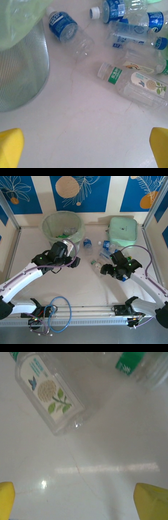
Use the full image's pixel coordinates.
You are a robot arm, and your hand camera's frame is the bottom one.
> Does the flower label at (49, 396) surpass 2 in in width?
nope
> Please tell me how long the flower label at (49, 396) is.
roughly 3.0 in
